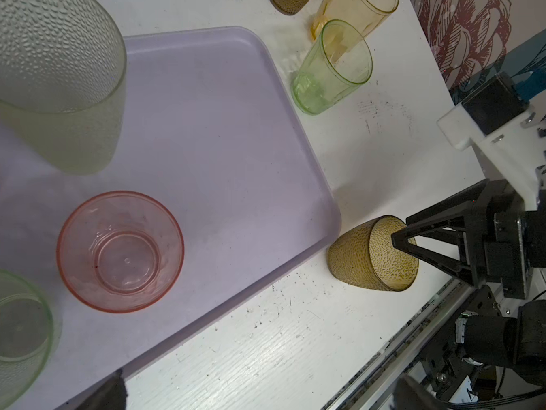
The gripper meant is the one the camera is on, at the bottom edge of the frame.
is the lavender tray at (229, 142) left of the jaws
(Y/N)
Y
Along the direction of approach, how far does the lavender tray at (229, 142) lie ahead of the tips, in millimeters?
255 mm
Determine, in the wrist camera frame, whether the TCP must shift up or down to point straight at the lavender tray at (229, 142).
up
